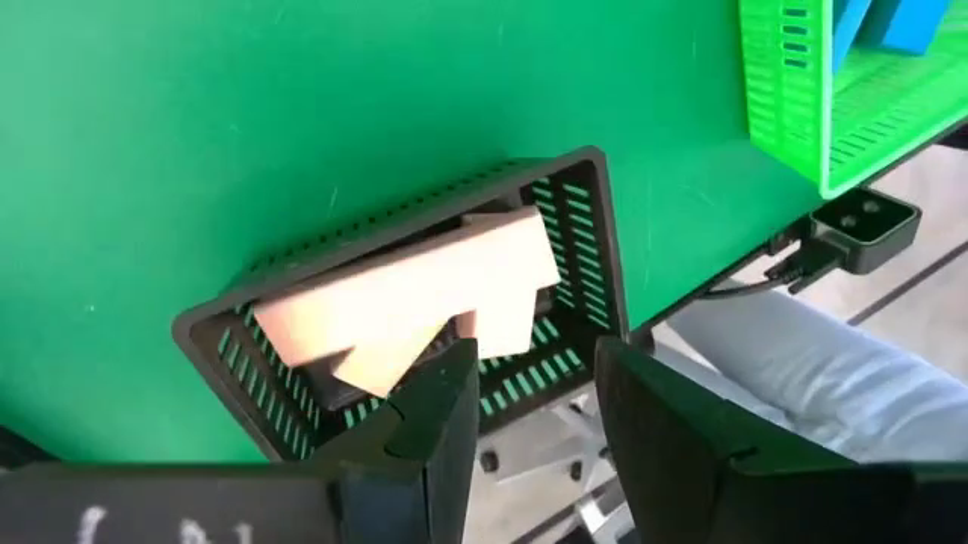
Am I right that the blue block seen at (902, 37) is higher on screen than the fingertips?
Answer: yes
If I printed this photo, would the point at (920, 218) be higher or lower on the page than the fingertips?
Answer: higher
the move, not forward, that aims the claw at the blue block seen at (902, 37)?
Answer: 7.8 inches to the right / 3.4 inches up
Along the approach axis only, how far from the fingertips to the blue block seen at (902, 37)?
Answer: approximately 7.0 inches
